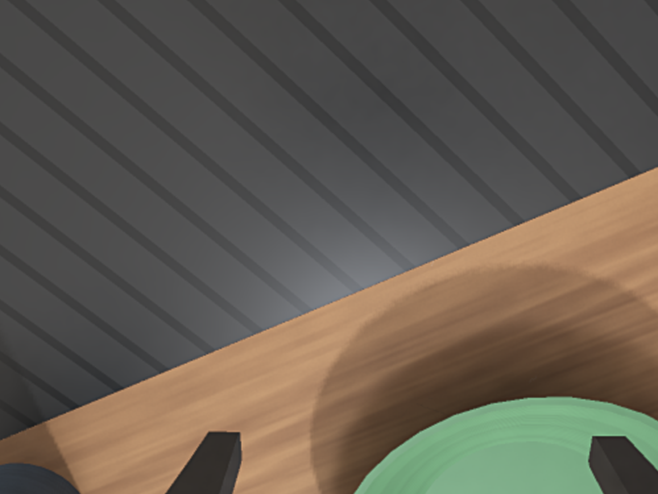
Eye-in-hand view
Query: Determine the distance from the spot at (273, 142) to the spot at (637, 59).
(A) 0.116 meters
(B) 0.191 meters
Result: (A) 0.116 meters
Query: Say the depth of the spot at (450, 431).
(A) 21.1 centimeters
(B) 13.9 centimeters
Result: (A) 21.1 centimeters
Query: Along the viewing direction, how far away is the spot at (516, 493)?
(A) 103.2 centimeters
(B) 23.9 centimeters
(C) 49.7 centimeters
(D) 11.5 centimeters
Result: (B) 23.9 centimeters
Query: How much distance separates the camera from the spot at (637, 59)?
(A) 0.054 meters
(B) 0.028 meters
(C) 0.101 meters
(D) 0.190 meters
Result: (D) 0.190 meters
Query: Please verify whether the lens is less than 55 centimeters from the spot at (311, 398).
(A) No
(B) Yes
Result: (B) Yes
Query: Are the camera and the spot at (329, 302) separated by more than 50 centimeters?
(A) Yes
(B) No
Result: (B) No
